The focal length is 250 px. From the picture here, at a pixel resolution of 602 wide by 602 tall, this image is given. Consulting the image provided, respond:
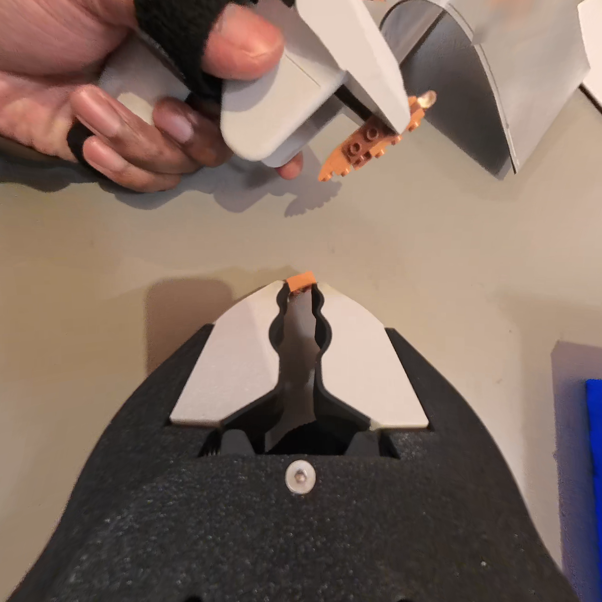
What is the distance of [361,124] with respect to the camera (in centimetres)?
19.0

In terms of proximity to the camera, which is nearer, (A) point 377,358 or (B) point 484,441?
(B) point 484,441

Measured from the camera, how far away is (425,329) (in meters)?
0.170

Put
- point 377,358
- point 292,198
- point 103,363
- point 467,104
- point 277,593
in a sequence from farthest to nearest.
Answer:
point 467,104, point 292,198, point 103,363, point 377,358, point 277,593

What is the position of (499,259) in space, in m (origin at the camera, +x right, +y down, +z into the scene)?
(0.149, -0.031, 0.189)

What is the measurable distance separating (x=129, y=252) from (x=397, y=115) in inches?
6.06

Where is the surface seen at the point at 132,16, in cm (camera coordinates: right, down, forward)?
(-5.2, -8.8, 7.8)

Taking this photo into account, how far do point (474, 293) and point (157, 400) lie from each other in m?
0.200

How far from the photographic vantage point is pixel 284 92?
0.091 metres

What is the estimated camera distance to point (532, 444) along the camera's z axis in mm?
168

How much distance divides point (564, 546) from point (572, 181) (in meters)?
0.268

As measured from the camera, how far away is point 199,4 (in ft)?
0.229

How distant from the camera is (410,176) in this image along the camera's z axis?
0.619ft

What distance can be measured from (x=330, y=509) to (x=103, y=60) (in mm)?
176

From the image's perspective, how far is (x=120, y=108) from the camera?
0.102 metres

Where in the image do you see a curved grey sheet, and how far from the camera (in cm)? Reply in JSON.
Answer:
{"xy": [508, 107], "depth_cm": 17.0}

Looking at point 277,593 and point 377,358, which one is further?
point 377,358

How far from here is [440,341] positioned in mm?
170
